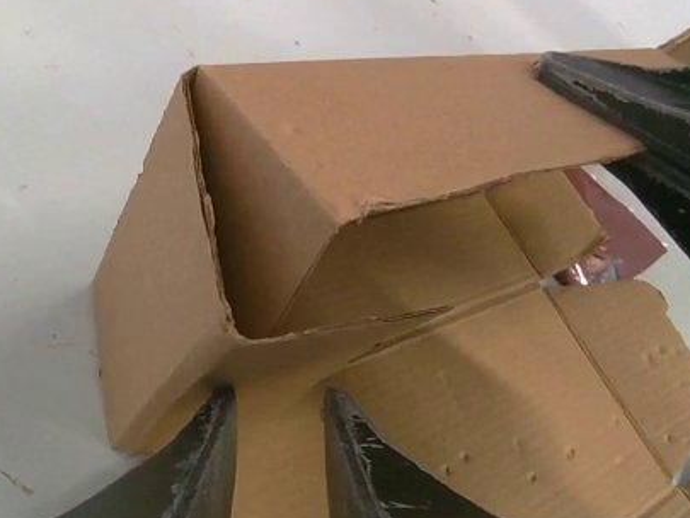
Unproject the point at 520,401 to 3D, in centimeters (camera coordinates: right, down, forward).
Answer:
(5.9, 4.9, 22.8)

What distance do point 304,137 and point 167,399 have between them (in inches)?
2.48

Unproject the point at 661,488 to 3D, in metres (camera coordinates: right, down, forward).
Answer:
(0.111, 0.081, 0.239)

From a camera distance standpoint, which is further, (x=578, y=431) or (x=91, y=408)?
(x=578, y=431)

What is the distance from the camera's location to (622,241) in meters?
0.315

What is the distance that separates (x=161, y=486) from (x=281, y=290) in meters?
0.040

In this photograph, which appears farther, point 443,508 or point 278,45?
point 278,45

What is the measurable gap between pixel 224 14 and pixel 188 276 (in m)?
0.185

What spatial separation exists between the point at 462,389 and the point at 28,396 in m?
0.133

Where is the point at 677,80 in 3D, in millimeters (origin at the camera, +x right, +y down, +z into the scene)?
(81, -43, 171)

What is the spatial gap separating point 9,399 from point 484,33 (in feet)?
0.995

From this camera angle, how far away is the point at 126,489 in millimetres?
90

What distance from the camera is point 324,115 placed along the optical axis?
0.424ft

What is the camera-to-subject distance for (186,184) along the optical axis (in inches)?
5.05

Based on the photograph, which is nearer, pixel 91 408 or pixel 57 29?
pixel 91 408

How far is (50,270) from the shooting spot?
183 mm

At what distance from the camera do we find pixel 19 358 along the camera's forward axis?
0.166m

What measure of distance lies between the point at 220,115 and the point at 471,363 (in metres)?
0.136

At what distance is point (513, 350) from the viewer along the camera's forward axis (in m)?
0.239

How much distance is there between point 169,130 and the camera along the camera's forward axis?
136mm

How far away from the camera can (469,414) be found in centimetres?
21.6

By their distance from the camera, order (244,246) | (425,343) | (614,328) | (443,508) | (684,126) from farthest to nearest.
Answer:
(614,328), (425,343), (684,126), (244,246), (443,508)

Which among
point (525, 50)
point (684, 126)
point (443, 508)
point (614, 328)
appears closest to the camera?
point (443, 508)
